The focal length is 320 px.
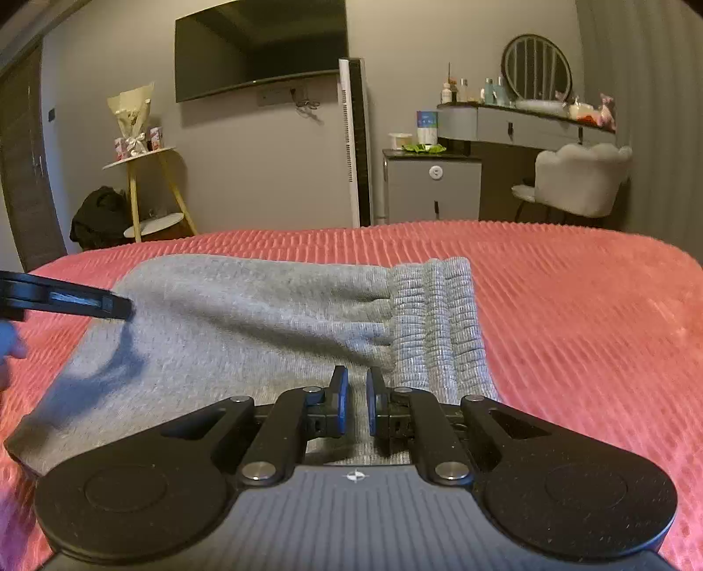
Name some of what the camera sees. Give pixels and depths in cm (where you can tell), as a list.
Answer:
- grey pants (246, 325): 18.7 cm
- waistband (439, 325)

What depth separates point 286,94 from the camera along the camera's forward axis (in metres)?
1.518

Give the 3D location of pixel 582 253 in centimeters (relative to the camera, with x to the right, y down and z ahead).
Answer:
(33.2, -6.7, 39.7)

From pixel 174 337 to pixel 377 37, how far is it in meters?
1.762

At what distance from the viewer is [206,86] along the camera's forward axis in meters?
1.383

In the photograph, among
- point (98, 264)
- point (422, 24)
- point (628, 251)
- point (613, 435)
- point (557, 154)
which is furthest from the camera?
point (422, 24)

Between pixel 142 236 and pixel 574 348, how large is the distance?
6.253ft

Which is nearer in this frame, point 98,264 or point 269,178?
point 98,264

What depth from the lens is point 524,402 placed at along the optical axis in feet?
0.654

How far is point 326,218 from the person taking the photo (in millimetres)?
1854

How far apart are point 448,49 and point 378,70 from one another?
39.5 centimetres

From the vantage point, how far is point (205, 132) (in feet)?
5.260

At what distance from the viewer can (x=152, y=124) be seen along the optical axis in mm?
1540

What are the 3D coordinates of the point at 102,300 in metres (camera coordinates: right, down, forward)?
(-0.196, 0.001, 0.198)

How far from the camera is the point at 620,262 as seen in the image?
14.67 inches

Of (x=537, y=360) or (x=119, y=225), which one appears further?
(x=119, y=225)

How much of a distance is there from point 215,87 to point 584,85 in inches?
82.85

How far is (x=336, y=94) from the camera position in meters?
1.519
